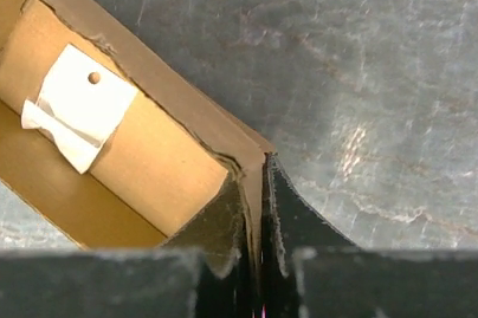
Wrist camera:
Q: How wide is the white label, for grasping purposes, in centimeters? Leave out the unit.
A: 5.1
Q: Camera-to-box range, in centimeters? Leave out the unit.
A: 27.1
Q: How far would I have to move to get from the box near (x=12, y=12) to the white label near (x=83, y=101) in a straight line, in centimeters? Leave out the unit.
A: 6.6
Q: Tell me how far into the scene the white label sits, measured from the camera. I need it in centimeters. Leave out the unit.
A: 27.7
